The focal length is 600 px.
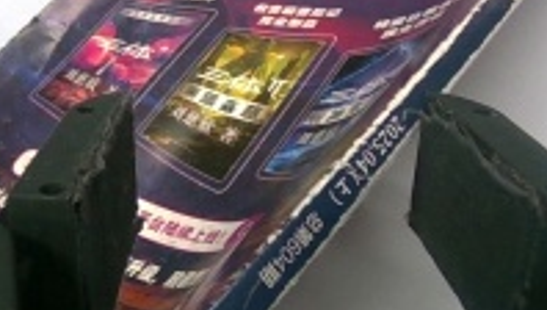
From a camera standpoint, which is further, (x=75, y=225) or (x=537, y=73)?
(x=537, y=73)

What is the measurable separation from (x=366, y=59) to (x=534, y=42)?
2.14 inches

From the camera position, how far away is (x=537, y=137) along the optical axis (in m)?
0.17

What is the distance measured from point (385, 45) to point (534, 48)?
4.7cm

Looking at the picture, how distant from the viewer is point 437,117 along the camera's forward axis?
96mm

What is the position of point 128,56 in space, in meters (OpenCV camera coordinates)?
(-0.052, -0.035, 0.210)

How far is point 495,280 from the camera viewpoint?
83 mm

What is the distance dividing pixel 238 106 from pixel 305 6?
5.1 centimetres

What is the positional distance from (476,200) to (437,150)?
0.039 ft

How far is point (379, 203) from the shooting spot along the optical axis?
0.16 meters

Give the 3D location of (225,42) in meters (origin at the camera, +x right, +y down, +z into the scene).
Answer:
(-0.017, -0.039, 0.206)

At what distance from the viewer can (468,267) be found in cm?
9.0

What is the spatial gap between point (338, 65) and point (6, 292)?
0.15 metres

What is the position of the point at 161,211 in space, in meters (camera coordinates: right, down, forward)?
(-0.031, 0.015, 0.165)

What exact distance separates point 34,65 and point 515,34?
0.17m

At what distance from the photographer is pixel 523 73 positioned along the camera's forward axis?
188 millimetres

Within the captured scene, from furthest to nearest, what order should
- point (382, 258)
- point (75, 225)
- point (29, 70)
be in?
1. point (29, 70)
2. point (382, 258)
3. point (75, 225)

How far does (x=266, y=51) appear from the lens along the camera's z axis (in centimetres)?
20.0

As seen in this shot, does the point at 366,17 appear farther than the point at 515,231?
Yes

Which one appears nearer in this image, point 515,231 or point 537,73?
point 515,231

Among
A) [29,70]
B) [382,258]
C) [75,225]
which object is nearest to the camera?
[75,225]

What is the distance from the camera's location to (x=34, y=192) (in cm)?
7.1

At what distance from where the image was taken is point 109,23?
0.22m
